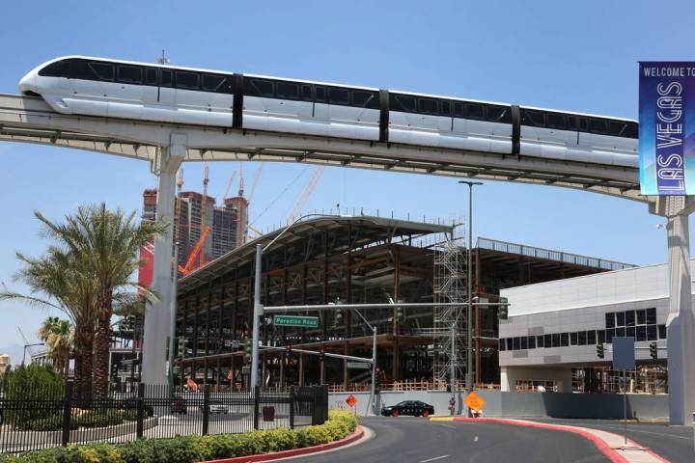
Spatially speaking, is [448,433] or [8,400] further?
[448,433]

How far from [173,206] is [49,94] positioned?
8.11 metres

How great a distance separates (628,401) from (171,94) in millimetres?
50393

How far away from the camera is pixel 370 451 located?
28484 millimetres

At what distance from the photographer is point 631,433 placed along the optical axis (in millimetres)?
38938

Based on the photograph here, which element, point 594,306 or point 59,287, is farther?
point 594,306

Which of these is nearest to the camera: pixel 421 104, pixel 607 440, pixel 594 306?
pixel 607 440

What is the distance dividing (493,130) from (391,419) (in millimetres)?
25352

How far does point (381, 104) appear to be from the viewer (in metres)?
45.1

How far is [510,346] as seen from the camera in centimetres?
7544

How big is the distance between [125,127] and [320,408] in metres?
17.6

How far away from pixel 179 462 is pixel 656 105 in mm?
29929

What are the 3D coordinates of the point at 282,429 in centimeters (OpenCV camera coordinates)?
(-220, 669, 2803)

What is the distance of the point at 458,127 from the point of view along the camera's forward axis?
46281 mm

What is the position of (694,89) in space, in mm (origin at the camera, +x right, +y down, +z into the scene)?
(17155, -7038, 41094)

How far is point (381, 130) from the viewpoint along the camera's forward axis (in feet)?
147

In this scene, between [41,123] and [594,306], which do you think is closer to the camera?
[41,123]

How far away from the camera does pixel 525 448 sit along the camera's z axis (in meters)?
29.6

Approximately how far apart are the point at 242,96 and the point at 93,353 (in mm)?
14668

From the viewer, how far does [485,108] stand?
46844 mm

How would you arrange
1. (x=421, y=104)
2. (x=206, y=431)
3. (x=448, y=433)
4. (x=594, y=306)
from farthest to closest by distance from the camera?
(x=594, y=306) > (x=421, y=104) > (x=448, y=433) > (x=206, y=431)

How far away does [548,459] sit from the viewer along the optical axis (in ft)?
82.2

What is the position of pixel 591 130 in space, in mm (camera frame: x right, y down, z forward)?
(14358, -5942, 48969)
